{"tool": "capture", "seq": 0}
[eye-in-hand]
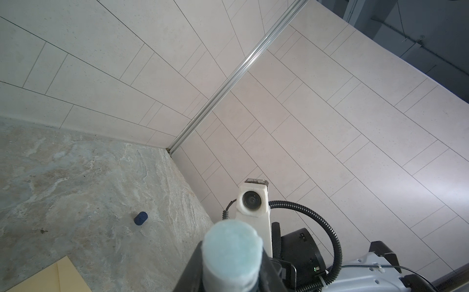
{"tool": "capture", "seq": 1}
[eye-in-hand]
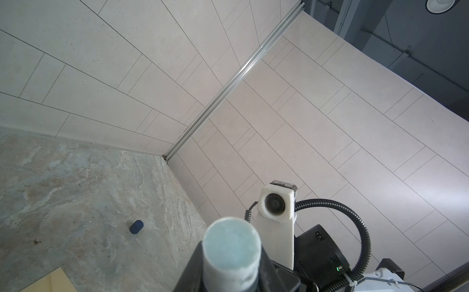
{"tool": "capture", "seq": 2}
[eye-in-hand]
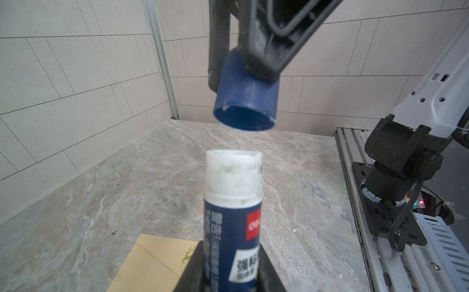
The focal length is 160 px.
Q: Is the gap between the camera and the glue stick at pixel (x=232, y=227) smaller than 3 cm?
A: Nope.
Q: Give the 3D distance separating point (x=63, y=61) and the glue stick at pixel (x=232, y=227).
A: As the crow flies, point (x=63, y=61) to the glue stick at pixel (x=232, y=227) is 65.5 cm.
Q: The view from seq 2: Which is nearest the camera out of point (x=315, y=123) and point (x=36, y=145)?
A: The nearer to the camera, of point (x=315, y=123) and point (x=36, y=145), is point (x=36, y=145).
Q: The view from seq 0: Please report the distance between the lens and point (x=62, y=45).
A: Point (x=62, y=45) lies at roughly 37.5 cm from the camera.
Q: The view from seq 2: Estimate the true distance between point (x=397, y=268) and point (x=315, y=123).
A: The distance of point (x=397, y=268) from point (x=315, y=123) is about 47.0 cm.
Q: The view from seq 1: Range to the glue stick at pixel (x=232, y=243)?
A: The photo places the glue stick at pixel (x=232, y=243) at a depth of 6.8 cm.
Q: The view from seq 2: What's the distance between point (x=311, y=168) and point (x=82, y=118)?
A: Between point (x=311, y=168) and point (x=82, y=118), the distance is 69.6 cm.
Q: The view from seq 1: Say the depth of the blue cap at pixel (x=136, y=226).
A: As far as I can tell, the blue cap at pixel (x=136, y=226) is 44.0 cm from the camera.
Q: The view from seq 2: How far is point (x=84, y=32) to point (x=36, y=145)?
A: A string stretched from point (x=84, y=32) to point (x=36, y=145) would measure 33.0 cm.
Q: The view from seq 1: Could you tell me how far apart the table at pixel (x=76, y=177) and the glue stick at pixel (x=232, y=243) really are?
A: The actual distance between the table at pixel (x=76, y=177) and the glue stick at pixel (x=232, y=243) is close to 54.1 cm.
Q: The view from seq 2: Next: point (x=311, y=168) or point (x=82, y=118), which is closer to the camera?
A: Between point (x=311, y=168) and point (x=82, y=118), the one more in the foreground is point (x=311, y=168).
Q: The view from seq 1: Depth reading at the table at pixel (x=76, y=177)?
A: The distance between the lens and the table at pixel (x=76, y=177) is 43.3 cm.
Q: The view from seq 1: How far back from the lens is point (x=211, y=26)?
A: Point (x=211, y=26) has a depth from the camera of 56.3 cm.
